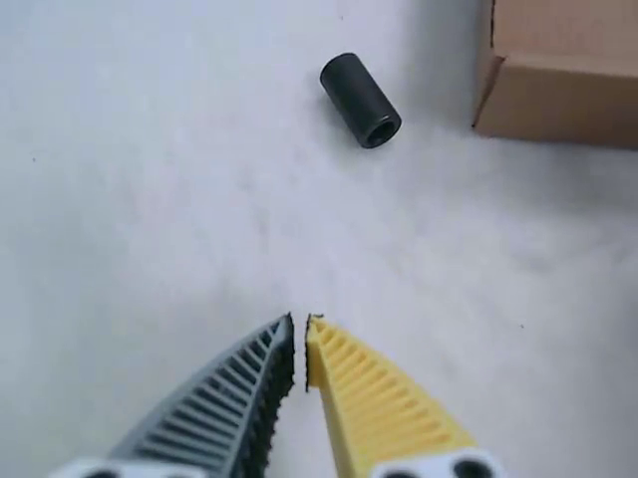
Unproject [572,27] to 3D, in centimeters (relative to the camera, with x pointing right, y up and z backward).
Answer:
(10.8, 9.1, -19.2)

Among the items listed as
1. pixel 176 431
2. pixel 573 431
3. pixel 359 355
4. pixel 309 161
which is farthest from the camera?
pixel 309 161

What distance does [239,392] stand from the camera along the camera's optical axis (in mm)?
95

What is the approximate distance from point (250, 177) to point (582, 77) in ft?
0.405

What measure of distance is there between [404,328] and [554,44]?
136mm

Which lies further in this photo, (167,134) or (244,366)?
(167,134)

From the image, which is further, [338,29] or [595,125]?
[338,29]

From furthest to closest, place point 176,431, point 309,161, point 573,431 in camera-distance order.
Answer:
point 309,161, point 573,431, point 176,431

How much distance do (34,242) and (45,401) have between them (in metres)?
0.067

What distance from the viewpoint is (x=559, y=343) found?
0.154 metres

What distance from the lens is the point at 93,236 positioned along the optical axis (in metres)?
0.192

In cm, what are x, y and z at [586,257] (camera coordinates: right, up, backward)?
(9.6, -0.6, -16.2)

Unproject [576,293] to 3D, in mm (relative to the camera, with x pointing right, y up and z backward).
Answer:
(90, -19, -159)

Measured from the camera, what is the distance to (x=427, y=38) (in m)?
0.200

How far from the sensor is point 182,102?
0.676 ft

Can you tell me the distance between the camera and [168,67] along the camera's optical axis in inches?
8.45

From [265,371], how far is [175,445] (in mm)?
27

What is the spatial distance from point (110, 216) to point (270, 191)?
7.1 cm

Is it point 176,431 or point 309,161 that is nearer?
point 176,431

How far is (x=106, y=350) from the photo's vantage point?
0.582 ft

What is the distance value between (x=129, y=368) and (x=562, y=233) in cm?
17.0

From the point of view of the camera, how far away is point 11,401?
17.2 centimetres

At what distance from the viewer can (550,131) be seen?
0.171m
